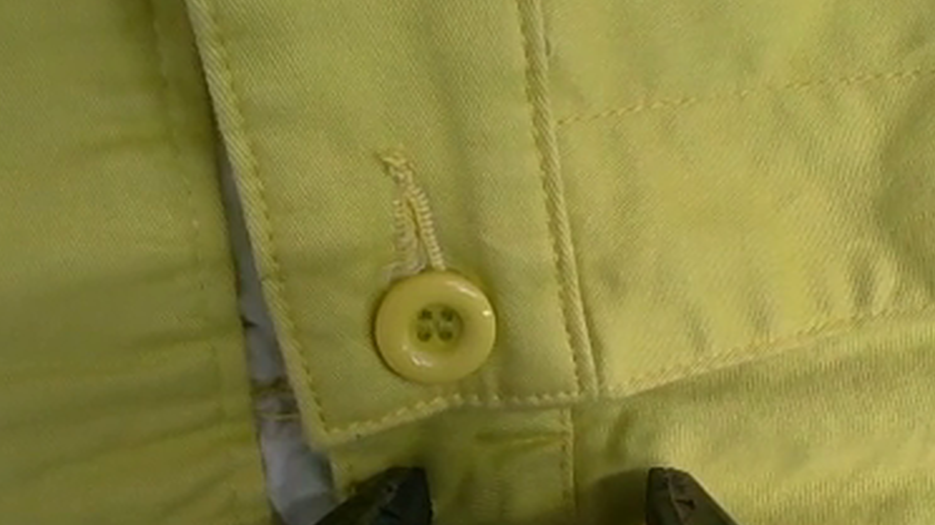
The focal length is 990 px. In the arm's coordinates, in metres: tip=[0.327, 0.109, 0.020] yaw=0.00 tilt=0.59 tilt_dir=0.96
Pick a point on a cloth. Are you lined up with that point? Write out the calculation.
Cloth: pixel (893, 144)
Going straight down, the gripper lands at: (528, 492)
Offset right in the picture ≈ 0.056 m
Offset up in the picture ≈ 0.049 m
Picture right, in the arm's axes = (cos(yaw), sin(yaw)) = (cos(0.00), sin(0.00)) = (1.000, 0.000)
Picture up, in the arm's axes = (-sin(yaw), cos(yaw)) = (0.000, 1.000)
Move = offset right × picture right + offset up × picture up = 0.056 × (1.000, 0.000) + 0.049 × (0.000, 1.000) = (0.056, 0.049) m
Target = tip + move = (0.327, 0.109) + (0.056, 0.049) = (0.383, 0.158) m
Length of the move = √(0.056² + 0.049²) = 0.074 m
Lined up (within 0.02 m)? 0.074 ≥ 0.02, so no
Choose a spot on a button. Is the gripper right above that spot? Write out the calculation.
Button: pixel (436, 315)
Going straight down, the gripper lands at: (528, 492)
Offset right in the picture ≈ -0.014 m
Offset up in the picture ≈ 0.032 m
Picture right, in the arm's axes = (cos(yaw), sin(yaw)) = (cos(0.00), sin(0.00)) = (1.000, 0.000)
Picture up, in the arm's axes = (-sin(yaw), cos(yaw)) = (0.000, 1.000)
Move = offset right × picture right + offset up × picture up = -0.014 × (1.000, 0.000) + 0.032 × (0.000, 1.000) = (-0.014, 0.032) m
Target = tip + move = (0.327, 0.109) + (-0.014, 0.032) = (0.313, 0.141) m
Length of the move = √((-0.014)² + 0.032²) = 0.035 m
Lined up (within 0.02 m)? 0.035 ≥ 0.02, so no
